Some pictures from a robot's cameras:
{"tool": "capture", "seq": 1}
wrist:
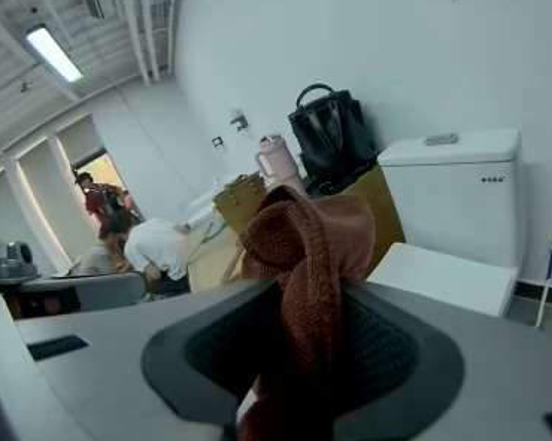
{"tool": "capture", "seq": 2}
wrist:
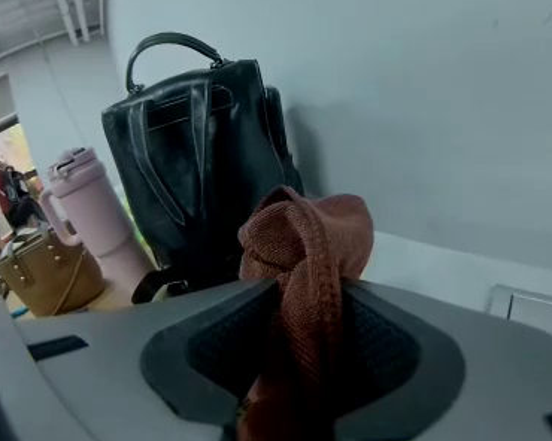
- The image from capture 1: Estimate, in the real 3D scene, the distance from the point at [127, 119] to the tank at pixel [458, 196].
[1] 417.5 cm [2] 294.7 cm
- [1] 417.5 cm
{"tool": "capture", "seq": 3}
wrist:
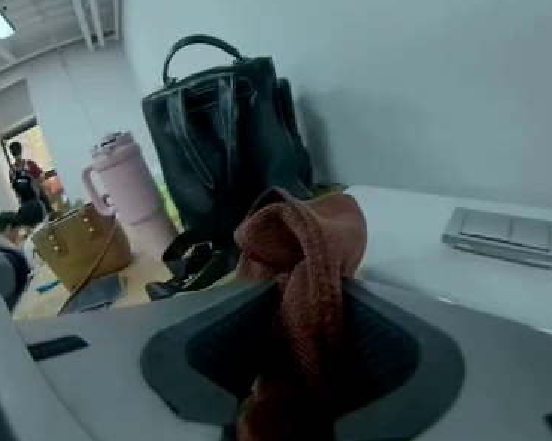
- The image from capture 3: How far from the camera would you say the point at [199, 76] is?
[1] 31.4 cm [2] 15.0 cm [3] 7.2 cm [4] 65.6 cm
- [1] 31.4 cm
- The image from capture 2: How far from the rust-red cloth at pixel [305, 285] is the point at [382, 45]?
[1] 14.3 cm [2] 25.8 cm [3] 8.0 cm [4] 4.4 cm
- [2] 25.8 cm
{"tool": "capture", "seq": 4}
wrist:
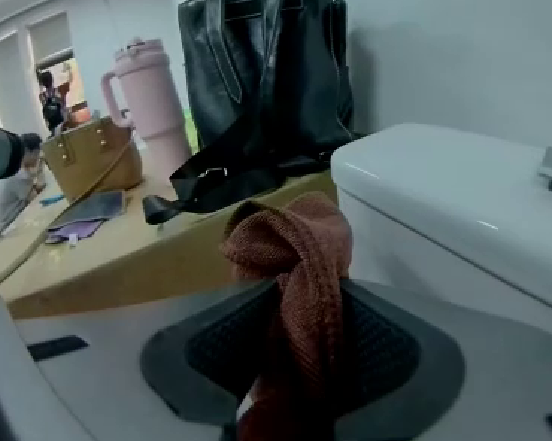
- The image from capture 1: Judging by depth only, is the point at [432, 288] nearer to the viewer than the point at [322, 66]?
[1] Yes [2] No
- [1] Yes
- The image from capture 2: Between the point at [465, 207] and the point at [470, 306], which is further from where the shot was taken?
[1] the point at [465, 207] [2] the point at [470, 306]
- [1] the point at [465, 207]
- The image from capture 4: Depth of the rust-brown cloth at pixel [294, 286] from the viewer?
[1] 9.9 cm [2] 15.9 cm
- [1] 9.9 cm
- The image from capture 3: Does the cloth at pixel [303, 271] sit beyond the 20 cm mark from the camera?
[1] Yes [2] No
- [2] No
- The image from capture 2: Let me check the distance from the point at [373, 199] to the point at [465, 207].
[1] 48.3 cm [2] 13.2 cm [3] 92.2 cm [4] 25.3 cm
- [2] 13.2 cm
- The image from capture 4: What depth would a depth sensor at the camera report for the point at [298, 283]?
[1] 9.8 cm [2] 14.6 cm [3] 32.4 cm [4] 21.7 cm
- [1] 9.8 cm
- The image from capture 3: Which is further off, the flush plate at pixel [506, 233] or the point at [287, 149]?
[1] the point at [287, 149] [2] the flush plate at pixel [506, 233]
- [1] the point at [287, 149]
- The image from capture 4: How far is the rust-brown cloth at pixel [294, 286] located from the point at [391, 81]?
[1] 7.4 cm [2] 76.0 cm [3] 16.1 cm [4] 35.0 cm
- [4] 35.0 cm
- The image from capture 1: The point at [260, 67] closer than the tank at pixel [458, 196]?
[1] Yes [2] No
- [2] No
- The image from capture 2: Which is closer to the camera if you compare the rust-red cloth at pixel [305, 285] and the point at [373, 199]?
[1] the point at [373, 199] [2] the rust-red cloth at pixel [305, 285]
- [2] the rust-red cloth at pixel [305, 285]
